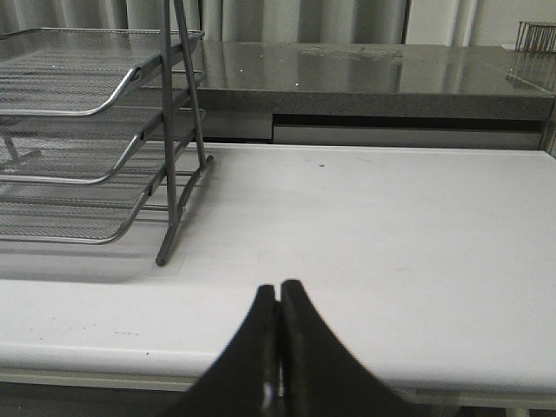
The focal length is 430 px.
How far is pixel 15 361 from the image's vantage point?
340 mm

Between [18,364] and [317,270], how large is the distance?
26.8cm

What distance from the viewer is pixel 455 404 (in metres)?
0.336

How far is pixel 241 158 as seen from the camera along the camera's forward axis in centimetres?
69.3

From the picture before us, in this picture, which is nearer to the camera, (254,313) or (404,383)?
(254,313)

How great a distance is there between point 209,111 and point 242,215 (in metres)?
0.278

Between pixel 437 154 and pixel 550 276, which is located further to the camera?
pixel 437 154

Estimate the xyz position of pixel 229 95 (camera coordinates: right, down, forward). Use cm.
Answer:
(-7.6, -17.4, 72.0)

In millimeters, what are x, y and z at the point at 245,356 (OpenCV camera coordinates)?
(-5, 28, 77)

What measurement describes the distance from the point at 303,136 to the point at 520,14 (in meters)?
0.801

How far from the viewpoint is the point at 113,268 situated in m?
0.431

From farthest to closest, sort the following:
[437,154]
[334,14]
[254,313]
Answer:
1. [334,14]
2. [437,154]
3. [254,313]

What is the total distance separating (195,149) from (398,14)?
2.591 ft

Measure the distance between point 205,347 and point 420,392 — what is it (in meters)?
0.171

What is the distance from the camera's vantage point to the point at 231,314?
37.6 cm

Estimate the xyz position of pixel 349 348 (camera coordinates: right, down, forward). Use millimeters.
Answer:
(60, 120, 344)

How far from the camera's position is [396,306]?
38.6 cm

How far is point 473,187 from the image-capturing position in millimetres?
609

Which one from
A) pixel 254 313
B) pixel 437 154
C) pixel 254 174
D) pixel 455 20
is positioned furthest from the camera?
pixel 455 20

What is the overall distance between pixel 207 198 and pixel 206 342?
252 millimetres

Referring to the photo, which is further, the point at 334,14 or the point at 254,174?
the point at 334,14

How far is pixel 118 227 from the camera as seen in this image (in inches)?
16.05

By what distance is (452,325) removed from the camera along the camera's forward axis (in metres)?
0.367
